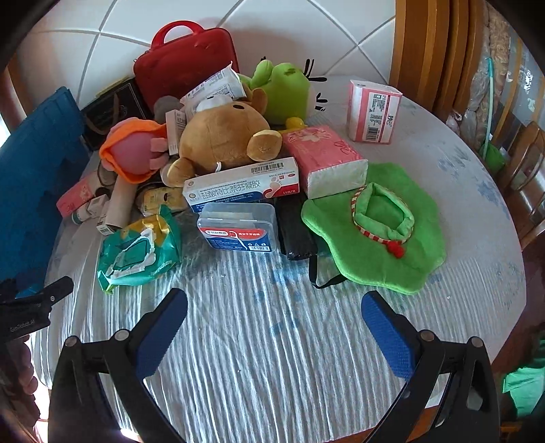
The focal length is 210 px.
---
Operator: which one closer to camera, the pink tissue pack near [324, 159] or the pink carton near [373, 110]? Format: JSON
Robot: {"answer": "pink tissue pack"}
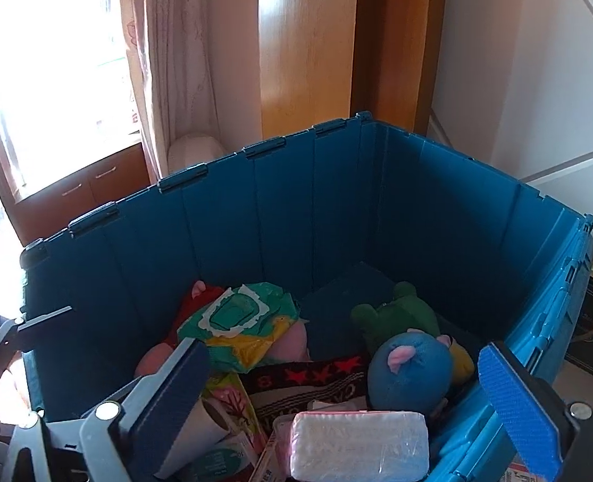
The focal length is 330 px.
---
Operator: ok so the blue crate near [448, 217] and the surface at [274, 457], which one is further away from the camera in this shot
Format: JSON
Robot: {"answer": "blue crate near [448, 217]"}
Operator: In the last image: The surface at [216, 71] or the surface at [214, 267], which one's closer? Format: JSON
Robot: {"answer": "surface at [214, 267]"}
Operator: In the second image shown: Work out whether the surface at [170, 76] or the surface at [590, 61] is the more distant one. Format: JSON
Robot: {"answer": "surface at [170, 76]"}
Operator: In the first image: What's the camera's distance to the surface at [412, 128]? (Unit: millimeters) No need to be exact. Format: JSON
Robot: {"answer_mm": 380}
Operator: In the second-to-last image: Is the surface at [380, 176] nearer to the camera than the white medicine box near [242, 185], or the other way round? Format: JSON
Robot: {"answer": "white medicine box near [242, 185]"}
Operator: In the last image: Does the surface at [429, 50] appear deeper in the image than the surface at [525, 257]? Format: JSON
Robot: {"answer": true}
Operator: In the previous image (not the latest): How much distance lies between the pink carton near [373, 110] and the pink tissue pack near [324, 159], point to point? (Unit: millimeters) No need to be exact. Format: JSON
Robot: {"answer_mm": 170}
